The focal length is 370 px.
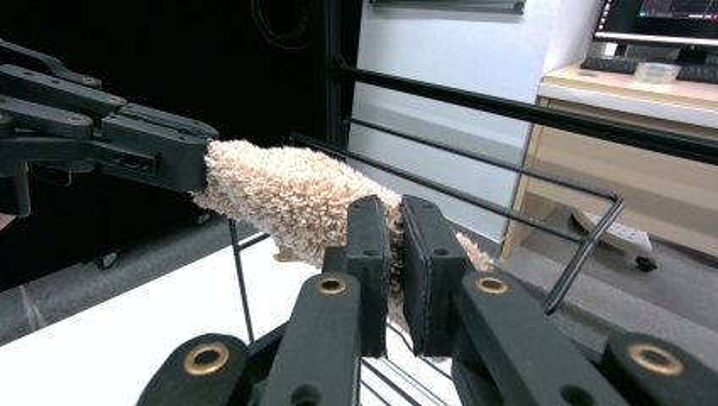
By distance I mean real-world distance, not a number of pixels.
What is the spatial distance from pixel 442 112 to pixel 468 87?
0.156 m

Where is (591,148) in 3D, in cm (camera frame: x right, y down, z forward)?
(74.5, -17.4, 116.6)

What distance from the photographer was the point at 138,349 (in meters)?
0.406

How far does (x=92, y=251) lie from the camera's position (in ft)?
4.569

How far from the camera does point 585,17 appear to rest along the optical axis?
1.240 metres

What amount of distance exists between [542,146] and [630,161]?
261mm

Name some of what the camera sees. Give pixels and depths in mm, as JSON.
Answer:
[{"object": "towel", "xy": [288, 192], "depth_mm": 131}]

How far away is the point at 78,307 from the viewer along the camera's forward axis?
1277mm

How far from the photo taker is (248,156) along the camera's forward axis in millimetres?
152

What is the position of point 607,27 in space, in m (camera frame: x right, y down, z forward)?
(0.901, -0.634, 1.323)

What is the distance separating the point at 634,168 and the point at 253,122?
1323 millimetres

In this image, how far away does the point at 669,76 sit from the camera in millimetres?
1036

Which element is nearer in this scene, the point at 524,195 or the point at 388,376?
the point at 388,376

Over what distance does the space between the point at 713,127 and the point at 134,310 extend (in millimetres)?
1283

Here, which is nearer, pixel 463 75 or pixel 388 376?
pixel 388 376

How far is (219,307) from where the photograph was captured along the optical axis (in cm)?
46.2

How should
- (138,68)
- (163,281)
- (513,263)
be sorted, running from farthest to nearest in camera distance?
(513,263), (138,68), (163,281)

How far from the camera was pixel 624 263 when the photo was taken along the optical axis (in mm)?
1488
